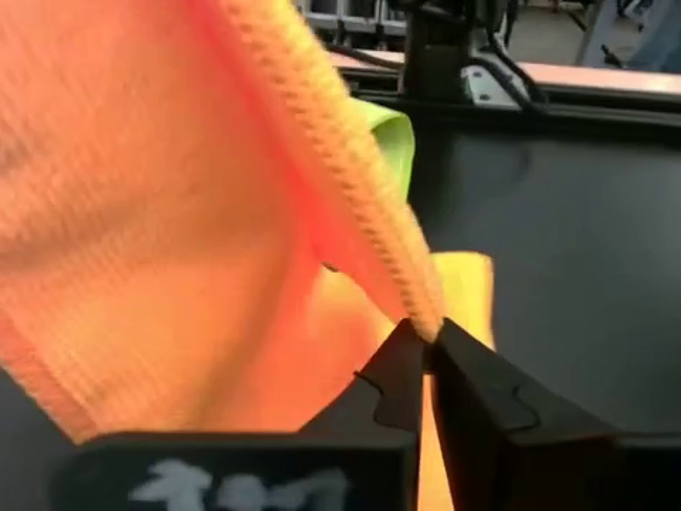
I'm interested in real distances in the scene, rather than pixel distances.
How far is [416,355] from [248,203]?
6.4cm

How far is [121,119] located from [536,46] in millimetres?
3151

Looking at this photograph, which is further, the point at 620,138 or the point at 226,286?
the point at 620,138

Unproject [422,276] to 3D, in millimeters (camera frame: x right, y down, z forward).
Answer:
(16, 4, 91)

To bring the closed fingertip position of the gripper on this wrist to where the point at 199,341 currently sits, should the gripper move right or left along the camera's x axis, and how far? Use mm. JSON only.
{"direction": "left", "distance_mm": 56}

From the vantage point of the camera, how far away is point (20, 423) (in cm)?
18.8

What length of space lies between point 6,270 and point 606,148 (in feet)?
1.309

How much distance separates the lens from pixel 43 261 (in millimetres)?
99

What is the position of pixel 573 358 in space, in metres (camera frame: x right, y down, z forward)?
(0.110, 0.049, 0.208)

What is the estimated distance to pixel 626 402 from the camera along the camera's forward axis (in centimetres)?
19.0

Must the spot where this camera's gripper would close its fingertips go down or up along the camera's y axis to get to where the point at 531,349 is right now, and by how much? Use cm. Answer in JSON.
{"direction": "down", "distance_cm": 2.6}

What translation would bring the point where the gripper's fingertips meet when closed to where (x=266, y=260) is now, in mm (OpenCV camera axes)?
(-41, -18, 24)

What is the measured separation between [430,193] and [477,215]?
0.036m

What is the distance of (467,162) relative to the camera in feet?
1.115

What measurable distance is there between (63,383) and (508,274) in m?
0.213

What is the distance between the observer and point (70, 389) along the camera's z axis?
0.103 metres

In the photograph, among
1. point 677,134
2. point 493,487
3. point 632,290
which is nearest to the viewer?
point 493,487

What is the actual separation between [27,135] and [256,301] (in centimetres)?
6.5

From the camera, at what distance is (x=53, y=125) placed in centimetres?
9.4

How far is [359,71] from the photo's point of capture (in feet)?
1.417

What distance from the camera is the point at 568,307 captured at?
0.759 ft

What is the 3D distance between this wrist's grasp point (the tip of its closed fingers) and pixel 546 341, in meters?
0.136

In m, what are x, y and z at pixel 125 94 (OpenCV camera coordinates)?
(-0.045, -0.034, 0.100)

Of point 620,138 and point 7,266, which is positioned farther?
point 620,138

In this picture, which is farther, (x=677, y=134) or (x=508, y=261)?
(x=677, y=134)

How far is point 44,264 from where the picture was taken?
9.9 centimetres

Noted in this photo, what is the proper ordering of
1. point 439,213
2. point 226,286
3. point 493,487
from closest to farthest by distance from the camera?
point 493,487, point 226,286, point 439,213
